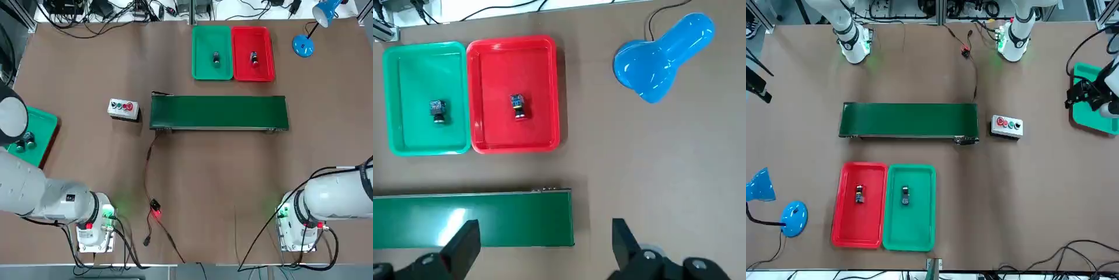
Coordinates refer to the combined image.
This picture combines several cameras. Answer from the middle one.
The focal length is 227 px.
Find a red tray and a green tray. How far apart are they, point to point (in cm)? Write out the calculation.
Red tray: pixel (539, 134), depth ≈ 67.7 cm
Green tray: pixel (408, 131), depth ≈ 71.1 cm
Offset across the image ≈ 42.2 cm
Depth offset = 71.1 - 67.7 = 3.4 cm
Total distance = sqrt(offset across the image^2 + depth offset^2) = sqrt(42.2^2 + 3.4^2) = 42.3 cm
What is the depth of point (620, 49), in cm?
65.1
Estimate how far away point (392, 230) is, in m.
0.656
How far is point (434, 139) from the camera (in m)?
0.705
